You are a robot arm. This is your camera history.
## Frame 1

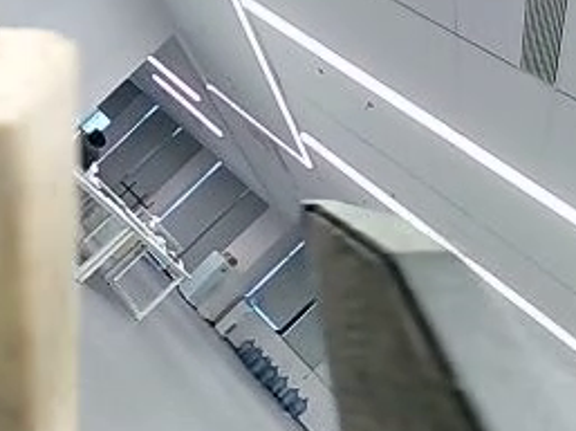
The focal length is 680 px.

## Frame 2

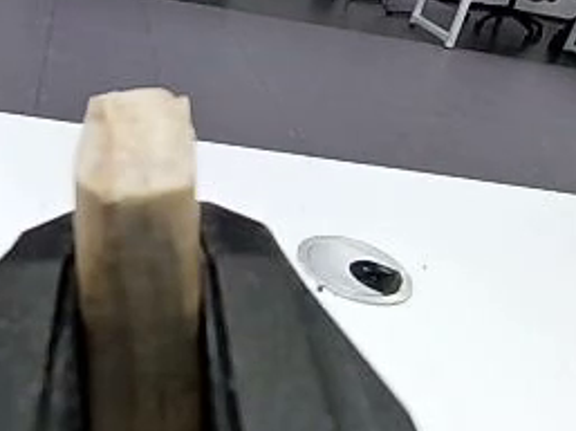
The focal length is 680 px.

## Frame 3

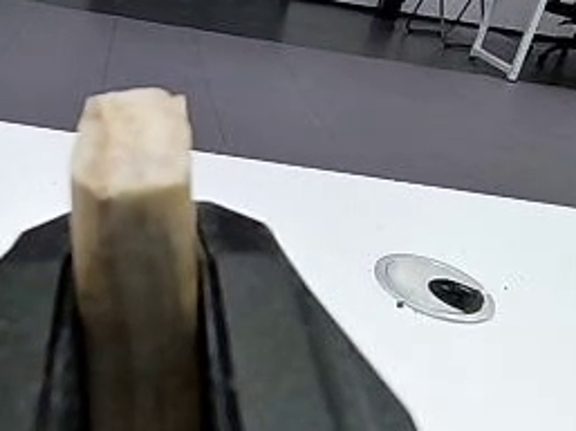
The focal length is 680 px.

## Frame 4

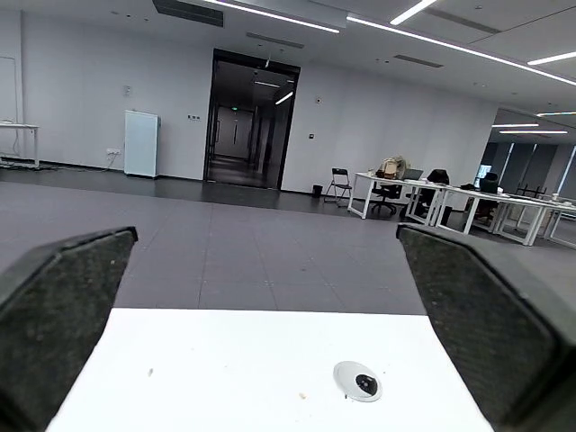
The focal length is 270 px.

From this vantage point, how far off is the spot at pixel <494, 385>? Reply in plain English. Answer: The depth is 2.4 inches.
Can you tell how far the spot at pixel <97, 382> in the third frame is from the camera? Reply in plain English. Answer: 2.8 inches, roughly.
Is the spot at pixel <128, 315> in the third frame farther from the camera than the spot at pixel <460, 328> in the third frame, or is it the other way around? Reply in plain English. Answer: The spot at pixel <460, 328> in the third frame sits farther back.
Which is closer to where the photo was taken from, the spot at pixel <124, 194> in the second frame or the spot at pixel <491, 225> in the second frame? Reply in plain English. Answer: The spot at pixel <124, 194> in the second frame is nearer.
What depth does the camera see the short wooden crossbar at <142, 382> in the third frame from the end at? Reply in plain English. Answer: Roughly 2.8 inches.
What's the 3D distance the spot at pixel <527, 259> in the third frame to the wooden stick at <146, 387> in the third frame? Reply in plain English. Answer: The distance is about 16.4 inches.
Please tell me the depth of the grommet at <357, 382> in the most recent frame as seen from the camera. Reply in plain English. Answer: I'd say 13.0 inches.
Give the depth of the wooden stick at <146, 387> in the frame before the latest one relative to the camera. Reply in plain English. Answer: About 2.8 inches.
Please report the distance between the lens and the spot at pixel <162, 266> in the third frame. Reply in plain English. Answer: Approximately 2.6 inches.
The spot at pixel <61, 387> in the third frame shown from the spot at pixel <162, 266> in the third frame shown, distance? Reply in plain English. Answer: Estimated: 0.6 inches.
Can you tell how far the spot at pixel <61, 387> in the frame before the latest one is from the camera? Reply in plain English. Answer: Approximately 2.5 inches.
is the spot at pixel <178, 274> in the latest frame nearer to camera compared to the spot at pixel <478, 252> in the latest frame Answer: No.
